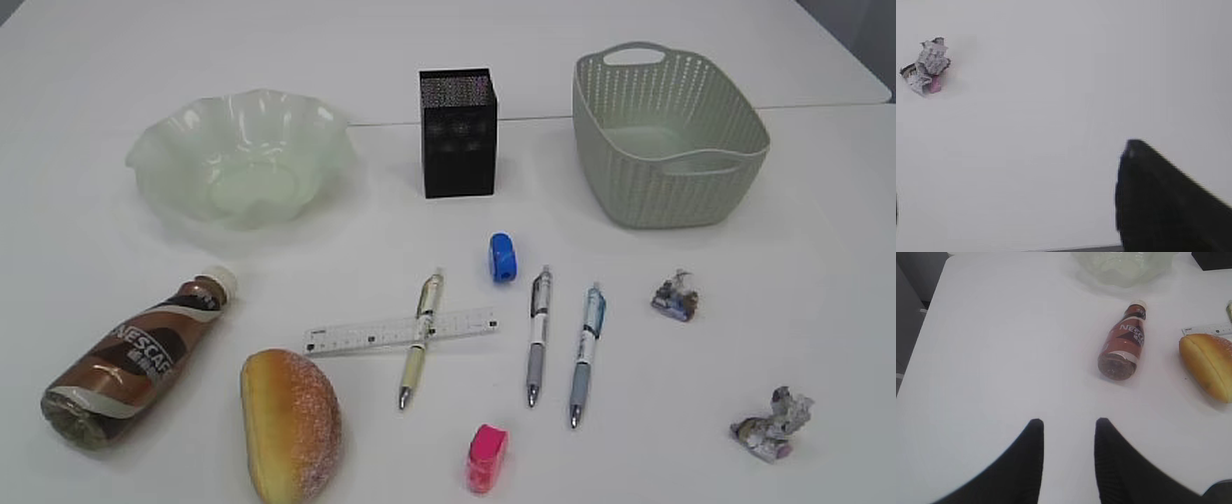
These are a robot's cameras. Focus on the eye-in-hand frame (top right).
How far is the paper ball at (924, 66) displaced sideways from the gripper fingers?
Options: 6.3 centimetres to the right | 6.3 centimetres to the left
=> 6.3 centimetres to the left
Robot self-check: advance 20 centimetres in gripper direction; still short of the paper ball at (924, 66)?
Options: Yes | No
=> Yes
